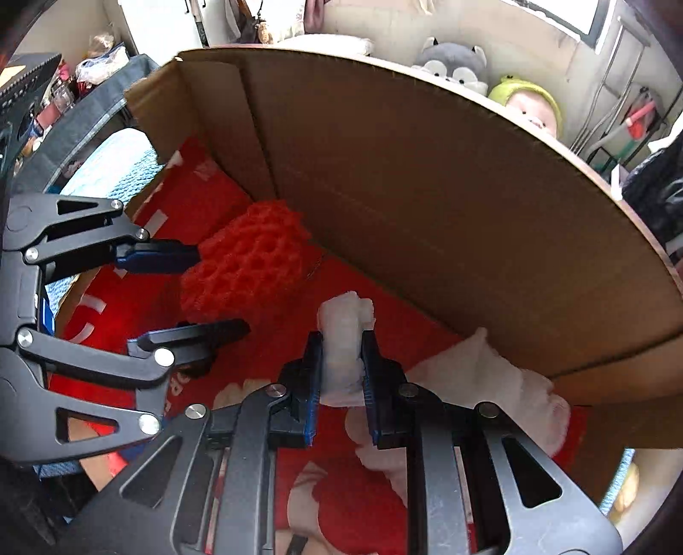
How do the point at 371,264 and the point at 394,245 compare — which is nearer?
the point at 394,245

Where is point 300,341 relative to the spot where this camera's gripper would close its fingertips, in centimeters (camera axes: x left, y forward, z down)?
(2.6, 3.8, 0.8)

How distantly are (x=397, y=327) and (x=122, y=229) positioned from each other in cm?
17.2

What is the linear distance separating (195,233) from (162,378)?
0.421ft

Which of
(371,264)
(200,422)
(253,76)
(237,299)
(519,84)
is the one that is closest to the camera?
(200,422)

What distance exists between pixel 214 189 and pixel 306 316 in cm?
11.7

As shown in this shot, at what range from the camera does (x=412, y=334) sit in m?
0.17

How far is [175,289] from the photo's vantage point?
17.1 centimetres

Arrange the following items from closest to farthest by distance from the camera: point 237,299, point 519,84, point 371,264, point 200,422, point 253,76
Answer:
1. point 200,422
2. point 253,76
3. point 237,299
4. point 371,264
5. point 519,84

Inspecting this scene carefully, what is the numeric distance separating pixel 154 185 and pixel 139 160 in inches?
7.86

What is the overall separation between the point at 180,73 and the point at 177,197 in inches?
3.61

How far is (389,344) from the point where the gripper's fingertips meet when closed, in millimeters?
48

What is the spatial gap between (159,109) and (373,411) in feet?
0.63

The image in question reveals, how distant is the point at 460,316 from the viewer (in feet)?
0.47

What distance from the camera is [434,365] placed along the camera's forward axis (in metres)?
0.12

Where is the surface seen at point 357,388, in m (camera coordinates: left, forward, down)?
(-0.007, 0.096, 0.045)

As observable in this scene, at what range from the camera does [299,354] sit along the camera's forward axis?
0.538ft

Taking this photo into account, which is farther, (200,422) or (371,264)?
(371,264)

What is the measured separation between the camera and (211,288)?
0.11 metres

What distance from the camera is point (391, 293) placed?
177 millimetres

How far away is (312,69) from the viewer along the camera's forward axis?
6.8 cm

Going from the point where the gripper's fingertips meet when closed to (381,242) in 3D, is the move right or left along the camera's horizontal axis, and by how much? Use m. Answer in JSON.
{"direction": "right", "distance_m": 0.021}

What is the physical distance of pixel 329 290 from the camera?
18.0 cm

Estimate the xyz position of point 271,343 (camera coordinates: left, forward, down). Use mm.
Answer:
(45, 167, 47)

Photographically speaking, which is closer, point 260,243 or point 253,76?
point 253,76

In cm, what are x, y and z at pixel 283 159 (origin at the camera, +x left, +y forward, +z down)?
(2.9, 12.4, -5.8)

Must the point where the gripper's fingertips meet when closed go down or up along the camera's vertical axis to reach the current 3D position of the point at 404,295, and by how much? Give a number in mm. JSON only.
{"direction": "up", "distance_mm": 21}
